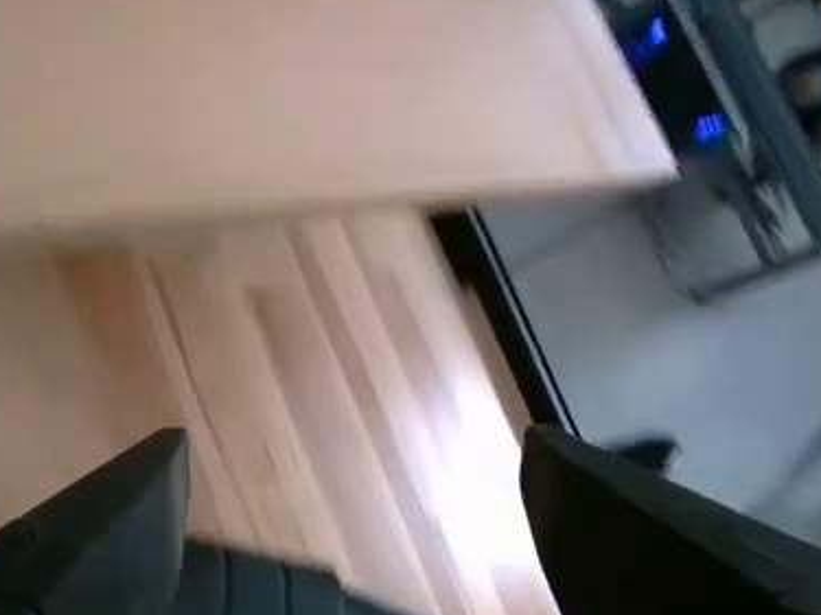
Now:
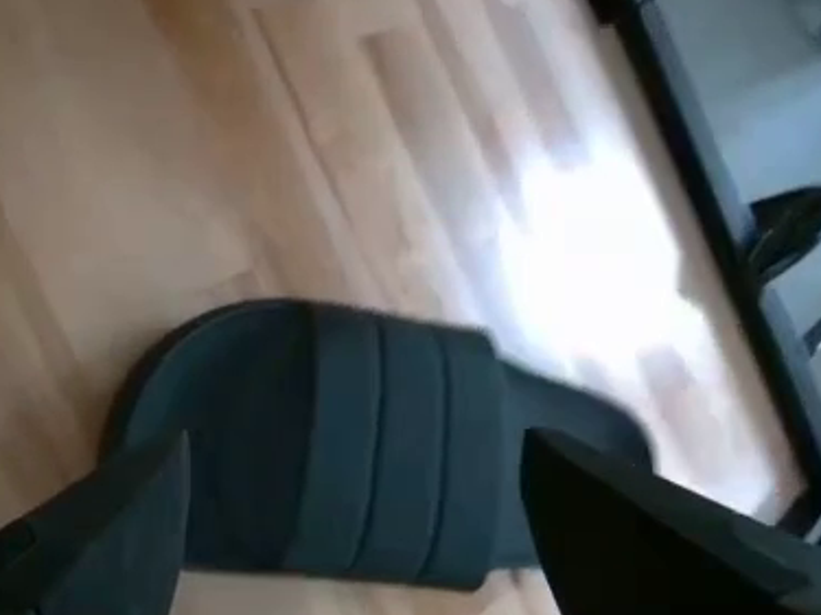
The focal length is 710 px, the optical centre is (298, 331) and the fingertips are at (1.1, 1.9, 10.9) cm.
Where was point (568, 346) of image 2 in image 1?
[433, 582]
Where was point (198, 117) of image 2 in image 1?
[89, 355]
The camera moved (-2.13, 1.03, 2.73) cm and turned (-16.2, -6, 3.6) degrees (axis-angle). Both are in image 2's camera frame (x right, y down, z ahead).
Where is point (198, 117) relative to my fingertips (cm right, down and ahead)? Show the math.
Same point in image 1: (89, 355)
Lens distortion: small
With the camera's turn undone = (89, 355) rotated by (16.2, 6, -3.6) degrees = (159, 163)
Shift in y = 163 - 117 = 46 px
Pixels from centre = 163 - 331 = -168 px
Depth = (focal length × move down - pixels from centre × move ahead) / shift = (710 × 1.03 - (-168) × 2.73) / 46 = (731.3 - (-458.64)) / 46 = 1189.94 / 46 = 25.9 cm
Right of the camera = (x - centre x) × depth / focal length = (198 - 298) × 25.9 / 710 = -3.6 cm
Down from the camera = (y - centre y) × depth / focal length = (117 - 331) × 25.9 / 710 = -7.8 cm
From the fingertips = (right, down, depth) - fingertips = (-3.6, -7.8, 25.9) - (1.1, 1.9, 10.9) = (-4.7, -9.7, 15.0) cm
Between the fingers? no
